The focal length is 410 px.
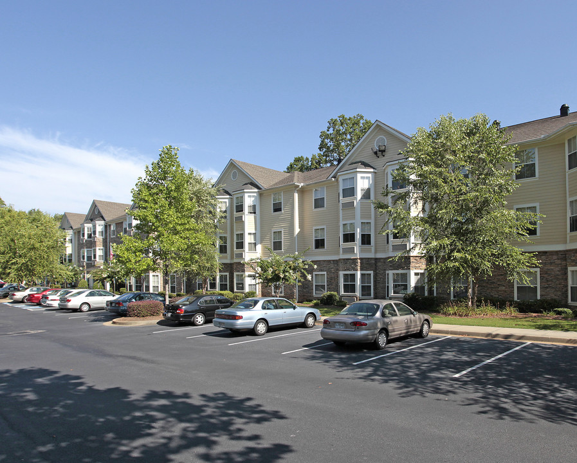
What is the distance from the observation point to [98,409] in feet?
23.0

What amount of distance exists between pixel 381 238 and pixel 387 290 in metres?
3.53

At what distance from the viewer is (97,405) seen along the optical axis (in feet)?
23.9

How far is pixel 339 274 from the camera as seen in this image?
28.6 meters

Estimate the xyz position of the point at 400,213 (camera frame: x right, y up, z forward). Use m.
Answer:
(5.83, 0.95, 21.36)

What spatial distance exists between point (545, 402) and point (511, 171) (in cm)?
1599

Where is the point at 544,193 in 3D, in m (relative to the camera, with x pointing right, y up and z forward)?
(14.00, 2.06, 22.44)

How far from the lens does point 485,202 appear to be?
2016cm

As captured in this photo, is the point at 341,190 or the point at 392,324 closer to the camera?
the point at 392,324

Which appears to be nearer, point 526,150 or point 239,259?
point 526,150

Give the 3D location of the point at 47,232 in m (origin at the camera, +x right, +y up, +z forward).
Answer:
(-26.35, -0.11, 44.81)

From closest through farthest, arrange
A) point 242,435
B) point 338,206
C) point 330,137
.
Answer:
point 242,435
point 338,206
point 330,137

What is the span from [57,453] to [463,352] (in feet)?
34.0

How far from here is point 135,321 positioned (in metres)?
20.5

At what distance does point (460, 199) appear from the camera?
19906mm

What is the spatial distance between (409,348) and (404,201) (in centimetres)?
1212

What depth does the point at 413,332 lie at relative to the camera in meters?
13.9

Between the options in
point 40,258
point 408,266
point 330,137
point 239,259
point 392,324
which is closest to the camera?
point 392,324

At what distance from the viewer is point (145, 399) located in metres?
7.59

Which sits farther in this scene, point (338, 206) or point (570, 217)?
point (338, 206)

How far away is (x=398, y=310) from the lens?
530 inches

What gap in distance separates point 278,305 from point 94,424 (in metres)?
10.7

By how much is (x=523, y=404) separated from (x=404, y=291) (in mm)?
19180
